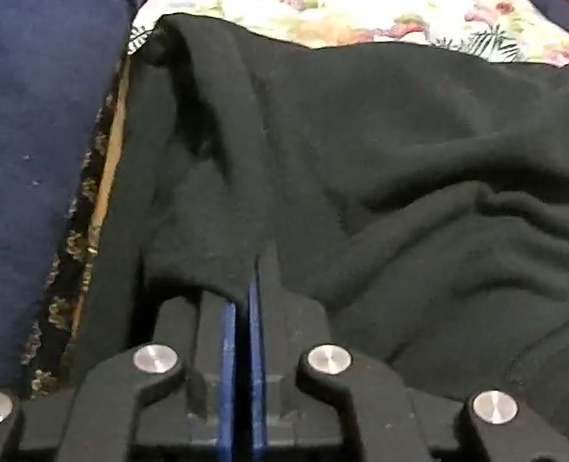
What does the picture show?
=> A gripper's jaws are at a piece of dark fabric spread over a patterned surface.
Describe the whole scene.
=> A large piece of dark, soft-looking cloth lies rumpled across most of the view, with floral fabric showing beyond it. Deep blue material and a black and gold patterned strip run along the left side. The gripper, with blue-lined jaws and round silver fasteners, reaches in from the bottom.
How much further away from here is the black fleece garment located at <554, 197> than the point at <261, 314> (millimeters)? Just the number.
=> 127
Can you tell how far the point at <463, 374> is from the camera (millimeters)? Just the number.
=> 172
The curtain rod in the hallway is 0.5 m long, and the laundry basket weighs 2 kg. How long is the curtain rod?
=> The curtain rod is 0.5 m long.
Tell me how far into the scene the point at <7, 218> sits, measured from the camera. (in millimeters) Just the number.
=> 100
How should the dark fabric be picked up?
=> Pinch a raised fold and lift gently.
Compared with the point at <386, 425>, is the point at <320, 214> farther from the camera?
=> yes
